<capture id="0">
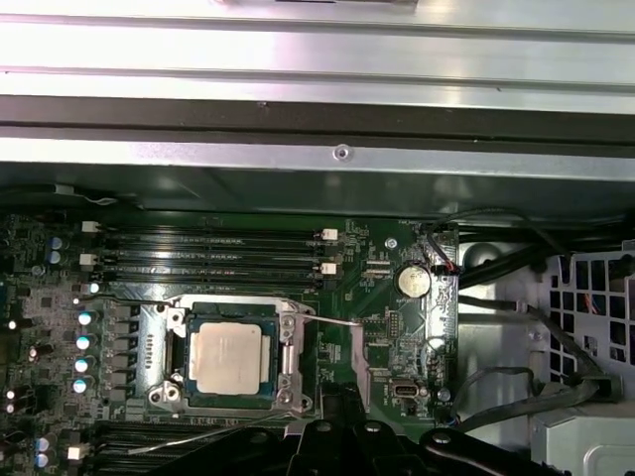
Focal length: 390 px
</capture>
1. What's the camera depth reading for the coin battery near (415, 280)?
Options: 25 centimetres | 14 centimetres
25 centimetres
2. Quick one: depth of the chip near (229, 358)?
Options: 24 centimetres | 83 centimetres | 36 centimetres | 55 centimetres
24 centimetres
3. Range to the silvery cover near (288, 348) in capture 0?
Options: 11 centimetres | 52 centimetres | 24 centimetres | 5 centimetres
24 centimetres
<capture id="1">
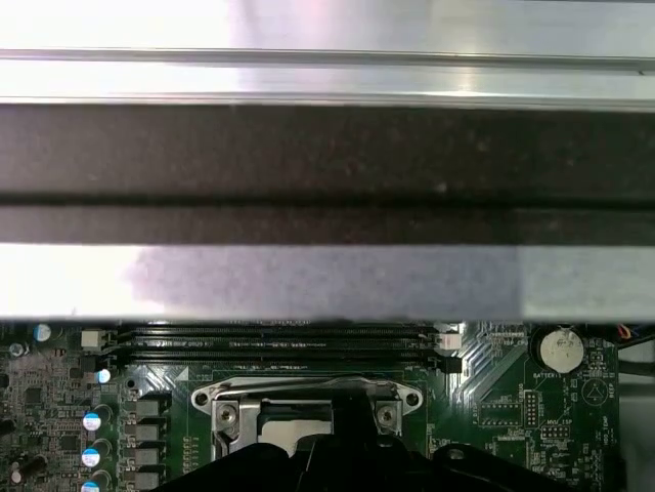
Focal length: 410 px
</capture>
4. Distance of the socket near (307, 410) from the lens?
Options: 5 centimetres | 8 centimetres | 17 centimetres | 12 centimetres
17 centimetres
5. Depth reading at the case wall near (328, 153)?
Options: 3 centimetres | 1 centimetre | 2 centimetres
3 centimetres
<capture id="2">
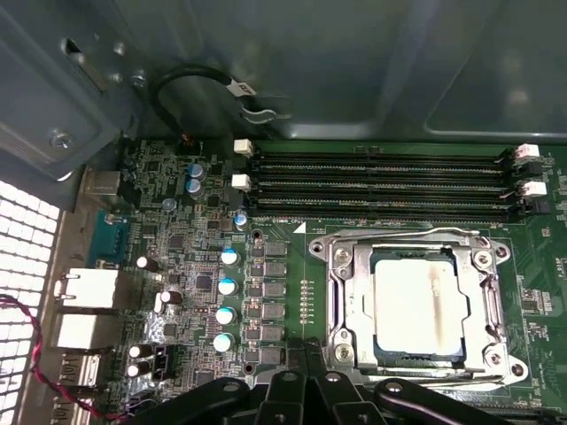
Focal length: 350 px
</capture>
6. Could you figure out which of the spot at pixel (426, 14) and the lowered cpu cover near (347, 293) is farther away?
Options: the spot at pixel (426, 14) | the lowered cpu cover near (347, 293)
the lowered cpu cover near (347, 293)
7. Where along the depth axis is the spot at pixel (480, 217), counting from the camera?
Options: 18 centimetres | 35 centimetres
18 centimetres
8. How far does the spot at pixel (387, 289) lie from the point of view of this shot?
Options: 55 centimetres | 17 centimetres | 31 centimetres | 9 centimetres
17 centimetres
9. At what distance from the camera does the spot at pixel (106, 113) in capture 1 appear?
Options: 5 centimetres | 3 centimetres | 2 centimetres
3 centimetres
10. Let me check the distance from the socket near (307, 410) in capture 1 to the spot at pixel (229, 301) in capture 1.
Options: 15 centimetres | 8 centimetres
15 centimetres
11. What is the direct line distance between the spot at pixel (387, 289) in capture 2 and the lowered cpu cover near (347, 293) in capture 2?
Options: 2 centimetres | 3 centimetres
2 centimetres
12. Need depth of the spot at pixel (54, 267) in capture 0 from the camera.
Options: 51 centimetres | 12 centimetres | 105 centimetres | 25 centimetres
25 centimetres
